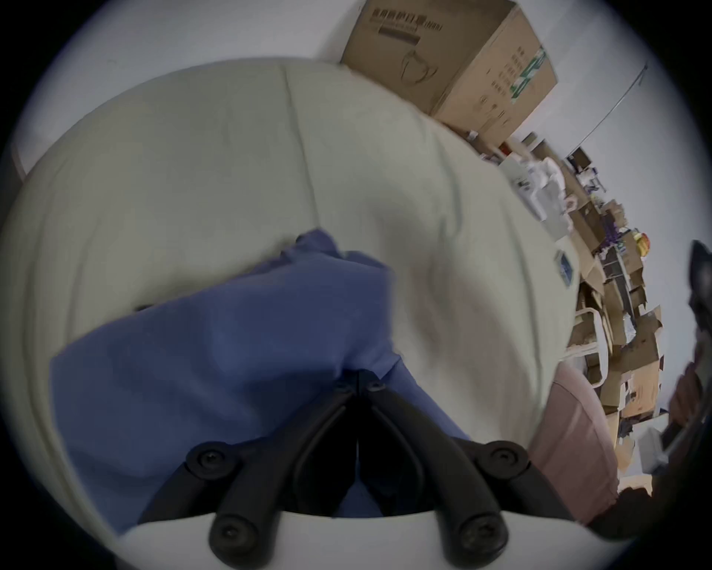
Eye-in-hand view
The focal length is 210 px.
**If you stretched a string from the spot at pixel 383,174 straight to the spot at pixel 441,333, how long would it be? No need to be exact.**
0.17 metres.

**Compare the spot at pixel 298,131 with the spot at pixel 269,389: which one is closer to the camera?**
The spot at pixel 269,389.

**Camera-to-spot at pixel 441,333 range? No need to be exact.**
0.15 metres.

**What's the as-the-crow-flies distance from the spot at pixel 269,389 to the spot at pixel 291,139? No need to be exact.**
0.24 metres.

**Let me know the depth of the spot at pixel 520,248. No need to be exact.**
0.27 metres.

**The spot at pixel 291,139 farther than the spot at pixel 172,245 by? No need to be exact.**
0.08 metres.

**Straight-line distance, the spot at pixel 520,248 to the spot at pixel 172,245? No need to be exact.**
0.42 metres.

